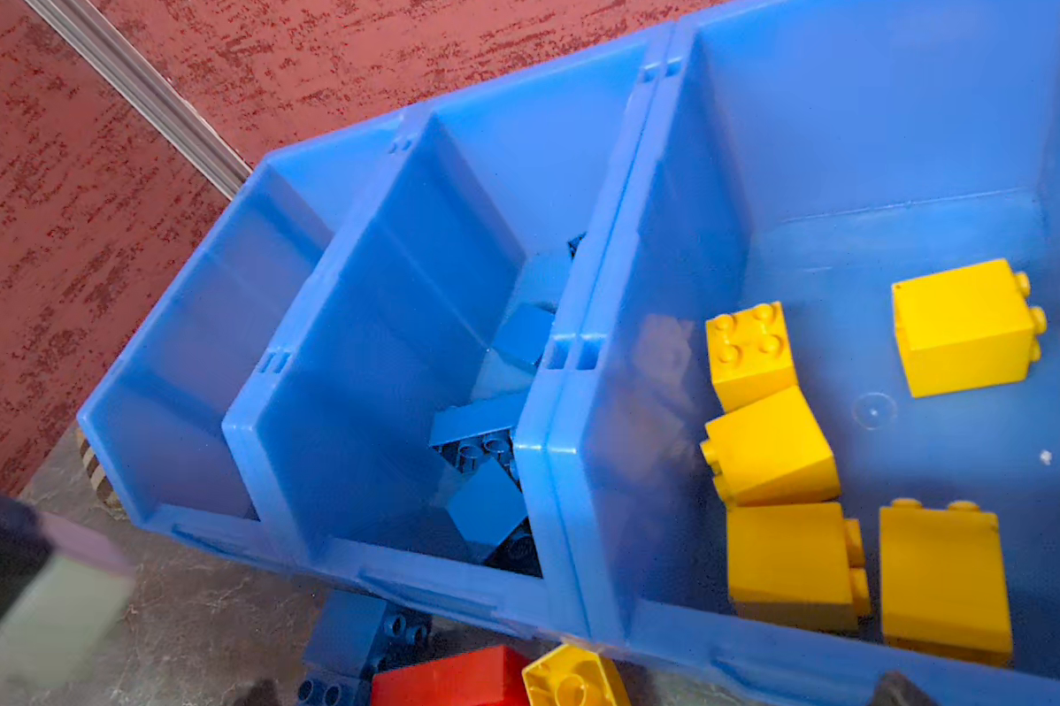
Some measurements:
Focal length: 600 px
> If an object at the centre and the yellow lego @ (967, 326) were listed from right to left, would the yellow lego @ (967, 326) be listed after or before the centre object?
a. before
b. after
a.
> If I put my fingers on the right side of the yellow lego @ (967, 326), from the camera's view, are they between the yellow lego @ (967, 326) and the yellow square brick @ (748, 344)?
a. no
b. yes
a.
